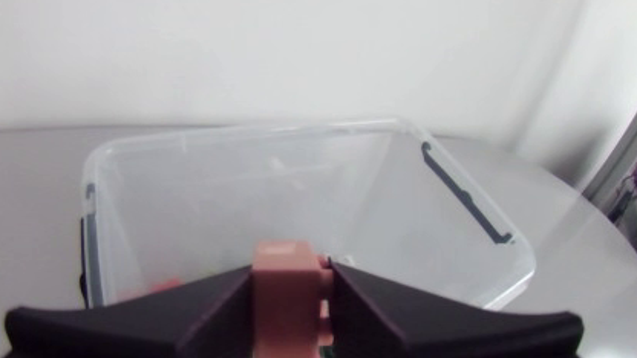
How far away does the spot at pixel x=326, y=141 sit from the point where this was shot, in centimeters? Somewhere near 28.7 cm.
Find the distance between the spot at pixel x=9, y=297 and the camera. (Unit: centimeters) It's about 23.8 cm away.
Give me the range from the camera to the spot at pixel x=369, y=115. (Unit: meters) About 0.633 m.
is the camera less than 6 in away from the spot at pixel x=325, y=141 nope
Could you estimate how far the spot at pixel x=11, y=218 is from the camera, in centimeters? 30.5 cm.
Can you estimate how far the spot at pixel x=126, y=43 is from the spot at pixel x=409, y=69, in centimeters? I get 46.6 cm.
